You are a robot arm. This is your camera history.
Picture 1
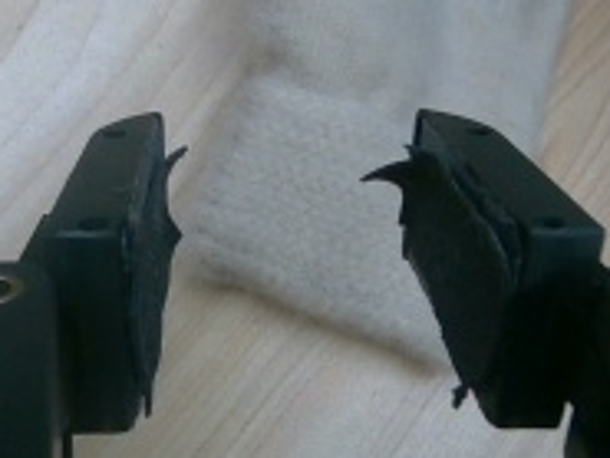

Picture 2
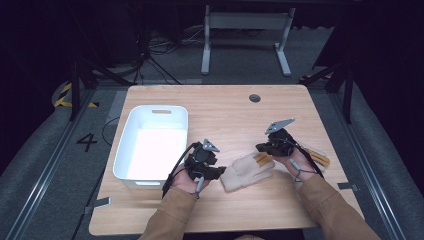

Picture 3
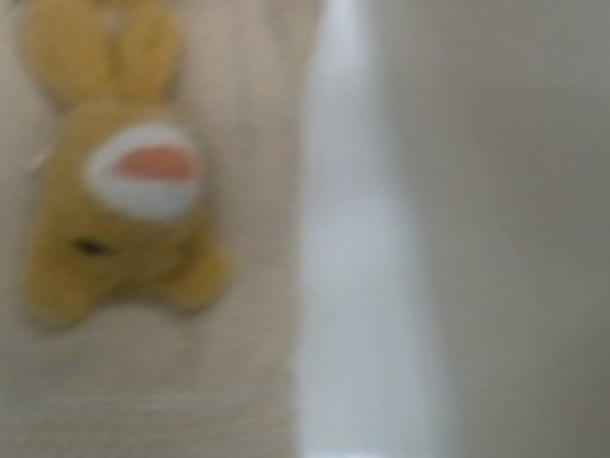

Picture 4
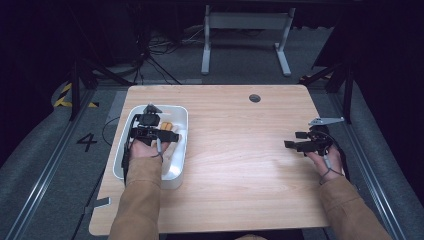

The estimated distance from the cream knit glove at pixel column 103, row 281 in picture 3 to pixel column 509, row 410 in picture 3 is 10 centimetres.
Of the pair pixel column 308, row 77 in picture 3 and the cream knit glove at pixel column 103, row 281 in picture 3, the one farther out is pixel column 308, row 77 in picture 3.
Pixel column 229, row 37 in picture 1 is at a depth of 19 centimetres.
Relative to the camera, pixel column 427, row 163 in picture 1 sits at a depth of 10 centimetres.
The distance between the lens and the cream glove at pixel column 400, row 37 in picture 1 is 20 centimetres.
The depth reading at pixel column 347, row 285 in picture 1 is 18 centimetres.
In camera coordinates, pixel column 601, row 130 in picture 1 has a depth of 21 centimetres.
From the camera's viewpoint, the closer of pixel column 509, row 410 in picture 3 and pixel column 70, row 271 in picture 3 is pixel column 70, row 271 in picture 3.
